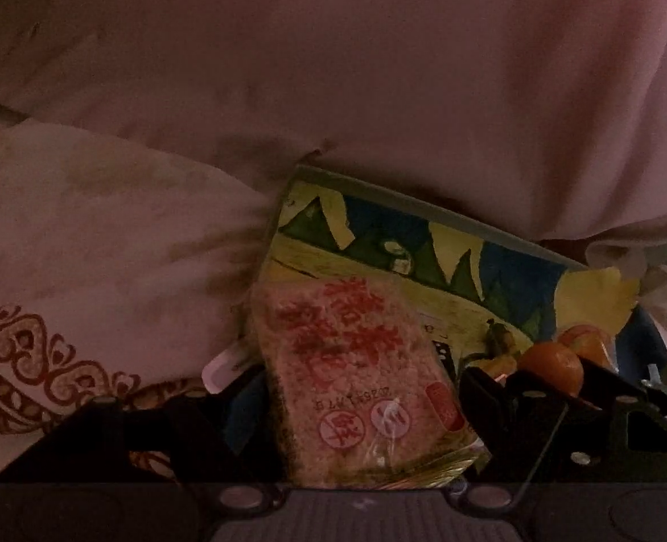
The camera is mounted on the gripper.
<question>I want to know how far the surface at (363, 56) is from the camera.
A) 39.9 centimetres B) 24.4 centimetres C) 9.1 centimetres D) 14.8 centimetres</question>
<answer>A</answer>
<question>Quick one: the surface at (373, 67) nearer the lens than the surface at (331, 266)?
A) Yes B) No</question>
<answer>B</answer>
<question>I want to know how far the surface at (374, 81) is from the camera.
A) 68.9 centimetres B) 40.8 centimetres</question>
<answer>B</answer>
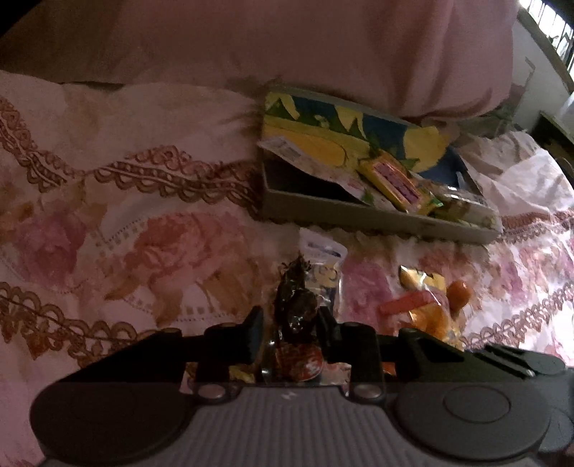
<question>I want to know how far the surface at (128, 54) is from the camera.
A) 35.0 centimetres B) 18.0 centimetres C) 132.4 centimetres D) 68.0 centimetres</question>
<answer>A</answer>
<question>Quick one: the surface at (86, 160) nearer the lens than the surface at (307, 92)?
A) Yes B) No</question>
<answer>A</answer>
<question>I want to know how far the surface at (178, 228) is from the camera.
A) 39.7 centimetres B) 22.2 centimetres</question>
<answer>B</answer>
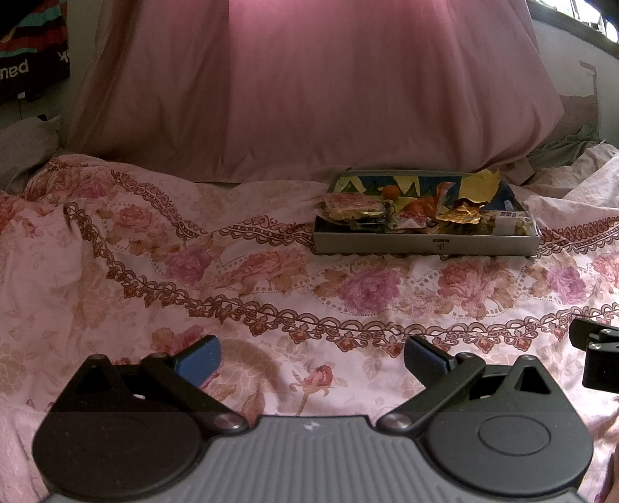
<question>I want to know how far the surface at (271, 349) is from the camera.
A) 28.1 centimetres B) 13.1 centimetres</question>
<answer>A</answer>
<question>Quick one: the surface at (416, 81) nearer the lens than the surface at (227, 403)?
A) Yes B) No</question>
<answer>B</answer>
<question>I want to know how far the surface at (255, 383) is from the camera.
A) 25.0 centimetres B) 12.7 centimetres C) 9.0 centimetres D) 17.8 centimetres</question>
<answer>A</answer>
